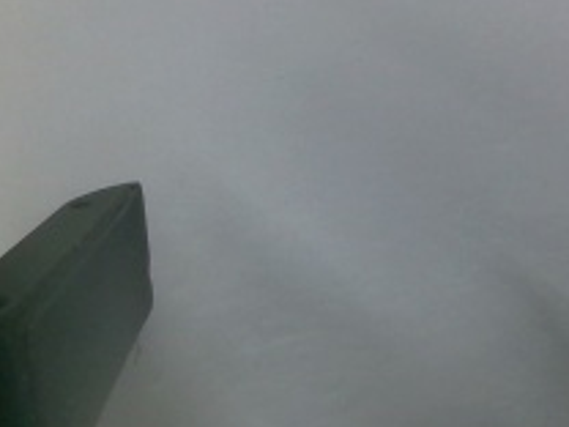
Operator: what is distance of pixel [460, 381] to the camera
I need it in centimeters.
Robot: Approx. 11.5 centimeters
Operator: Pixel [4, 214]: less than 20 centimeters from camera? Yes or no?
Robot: Yes
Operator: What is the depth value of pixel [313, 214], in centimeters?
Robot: Approx. 12.9 centimeters
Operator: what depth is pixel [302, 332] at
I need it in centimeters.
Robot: Approx. 12.0 centimeters
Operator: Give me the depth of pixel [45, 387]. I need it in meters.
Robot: Approx. 0.068 meters
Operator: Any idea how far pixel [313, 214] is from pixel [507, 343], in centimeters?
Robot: Approx. 4.8 centimeters
